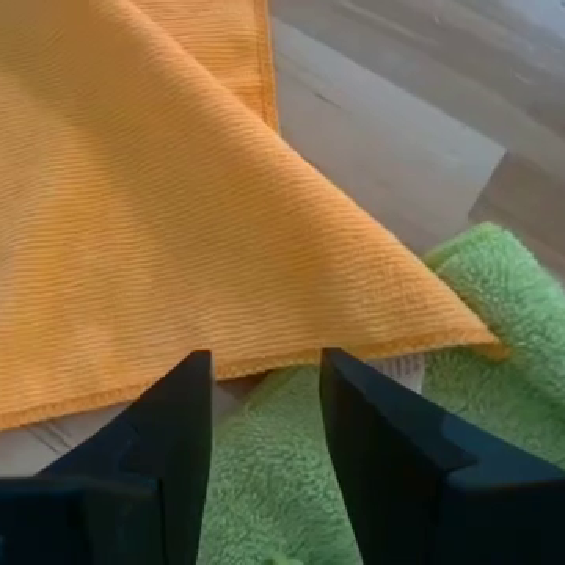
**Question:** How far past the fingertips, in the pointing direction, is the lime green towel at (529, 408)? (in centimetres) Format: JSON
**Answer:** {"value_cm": 5.0}

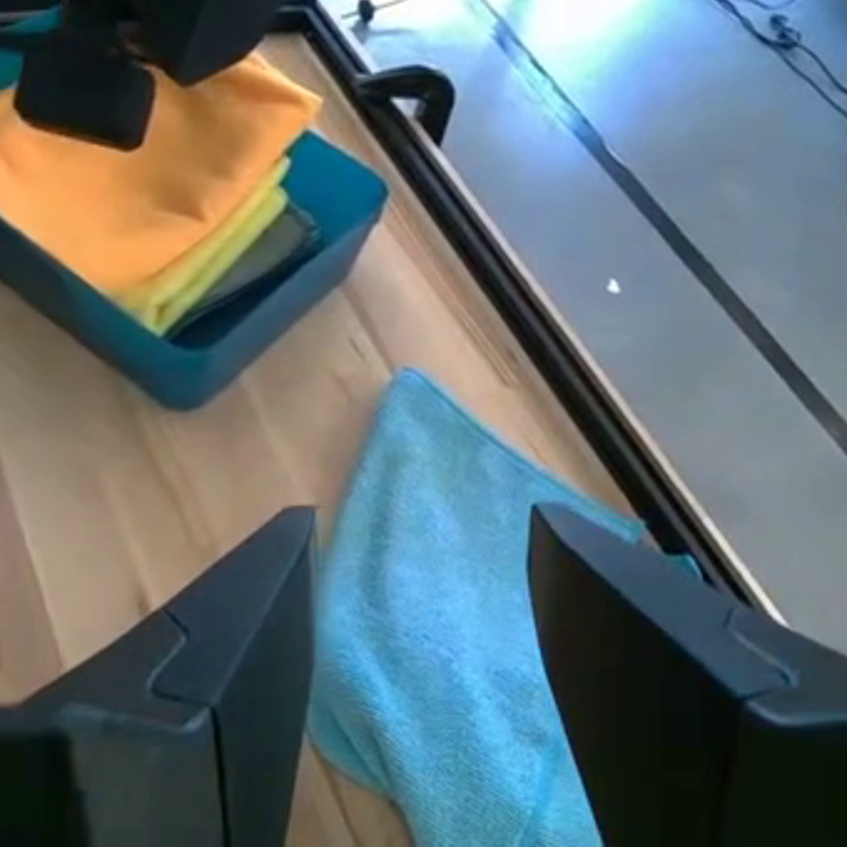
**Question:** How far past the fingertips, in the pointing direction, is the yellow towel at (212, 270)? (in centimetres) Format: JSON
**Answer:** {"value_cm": 37.6}

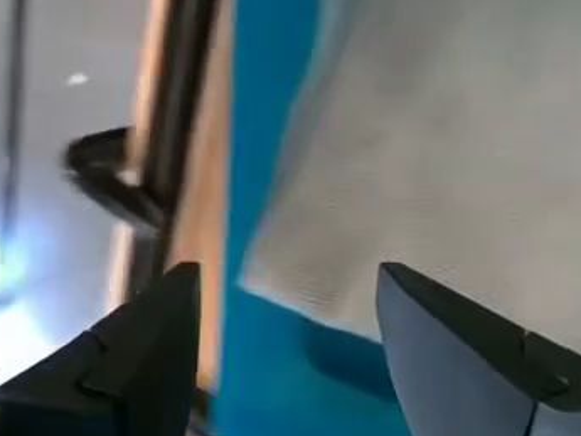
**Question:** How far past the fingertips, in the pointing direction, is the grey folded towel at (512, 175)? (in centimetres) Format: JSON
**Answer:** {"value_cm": 9.6}

